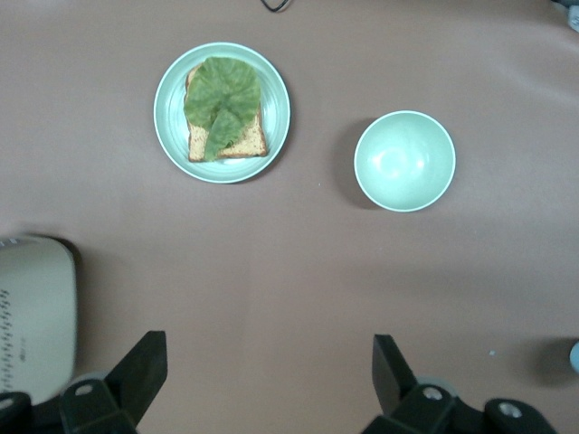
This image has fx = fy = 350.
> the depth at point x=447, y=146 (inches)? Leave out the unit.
18.4
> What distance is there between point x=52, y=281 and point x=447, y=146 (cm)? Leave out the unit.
57.9
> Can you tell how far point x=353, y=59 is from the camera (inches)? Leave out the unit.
20.1
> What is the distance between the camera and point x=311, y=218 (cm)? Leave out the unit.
53.5
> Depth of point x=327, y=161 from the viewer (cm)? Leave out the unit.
52.6
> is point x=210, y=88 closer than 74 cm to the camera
yes
